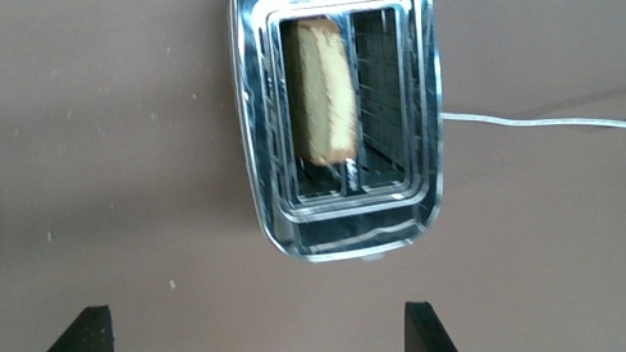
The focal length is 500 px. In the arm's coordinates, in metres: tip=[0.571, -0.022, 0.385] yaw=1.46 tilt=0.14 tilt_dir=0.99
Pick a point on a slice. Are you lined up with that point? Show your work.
Slice: at (316, 63)
Where the gripper would land: (234, 125)
Gap right in the image ≈ 0.053 m
Gap up in the image ≈ 0.074 m
Image right, in the arm's axes = (cos(yaw), sin(yaw)) = (cos(1.46), sin(1.46)) = (0.111, 0.994)
Image up, in the arm's axes = (-sin(yaw), cos(yaw)) = (-0.994, 0.111)
Move = gap right * image right + gap up * image up = 0.053 * (0.111, 0.994) + 0.074 * (-0.994, 0.111) = (-0.068, 0.061) m
Target = tip + move = (0.571, -0.022) + (-0.068, 0.061) = (0.503, 0.039) m
Distance to move = sqrt((-0.068)^2 + 0.061^2) = 0.091 m
Lined up (within 0.02 m)? 0.091 >= 0.02, so no
